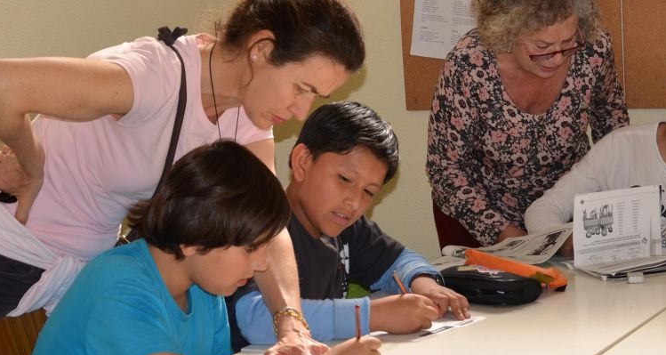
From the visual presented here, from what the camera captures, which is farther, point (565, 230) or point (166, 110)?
point (565, 230)

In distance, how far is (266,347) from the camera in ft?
6.04

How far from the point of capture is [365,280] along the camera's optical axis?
238 centimetres

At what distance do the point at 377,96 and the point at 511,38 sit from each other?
3.99 feet

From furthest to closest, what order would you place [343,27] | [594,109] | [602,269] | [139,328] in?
[594,109], [602,269], [343,27], [139,328]

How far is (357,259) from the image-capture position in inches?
92.6

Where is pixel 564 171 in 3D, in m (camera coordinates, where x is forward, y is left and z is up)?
(2.87, -0.67, 0.02)

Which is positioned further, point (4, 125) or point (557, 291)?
point (557, 291)

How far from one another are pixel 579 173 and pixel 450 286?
2.42 ft

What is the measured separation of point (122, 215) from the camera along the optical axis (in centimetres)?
209

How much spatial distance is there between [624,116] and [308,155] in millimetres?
1193

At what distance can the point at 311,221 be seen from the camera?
212cm

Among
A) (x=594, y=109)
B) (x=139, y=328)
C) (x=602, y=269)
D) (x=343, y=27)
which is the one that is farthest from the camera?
(x=594, y=109)

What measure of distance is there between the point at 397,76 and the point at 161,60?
1.96 meters

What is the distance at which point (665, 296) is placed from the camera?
81.2 inches

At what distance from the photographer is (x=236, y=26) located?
6.28 ft

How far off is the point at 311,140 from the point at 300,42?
373 millimetres

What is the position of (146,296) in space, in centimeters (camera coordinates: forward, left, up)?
(154, 29, -18)

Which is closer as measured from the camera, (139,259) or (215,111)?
(139,259)

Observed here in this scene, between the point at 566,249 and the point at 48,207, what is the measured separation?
4.10 ft

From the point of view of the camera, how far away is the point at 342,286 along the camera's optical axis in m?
2.26

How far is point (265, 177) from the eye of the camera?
1.66 metres

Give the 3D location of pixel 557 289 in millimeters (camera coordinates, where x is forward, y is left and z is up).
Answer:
(2168, -496, -247)
